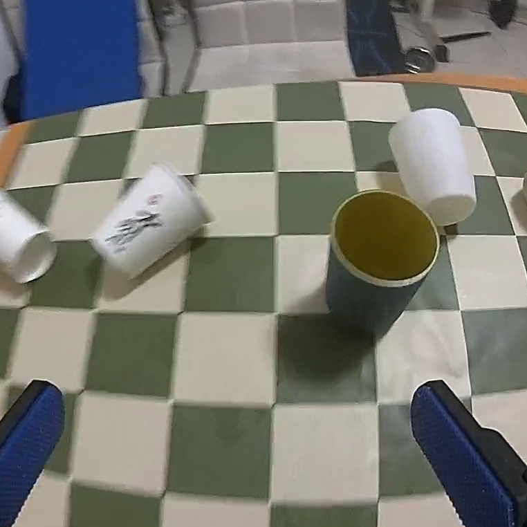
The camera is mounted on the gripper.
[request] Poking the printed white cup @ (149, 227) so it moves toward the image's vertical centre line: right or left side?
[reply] Left
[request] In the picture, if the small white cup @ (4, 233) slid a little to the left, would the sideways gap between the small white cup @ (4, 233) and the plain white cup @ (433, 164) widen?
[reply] Yes
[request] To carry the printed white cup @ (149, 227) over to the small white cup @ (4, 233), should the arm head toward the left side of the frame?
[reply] Yes
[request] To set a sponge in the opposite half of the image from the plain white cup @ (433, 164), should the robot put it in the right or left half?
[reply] Left
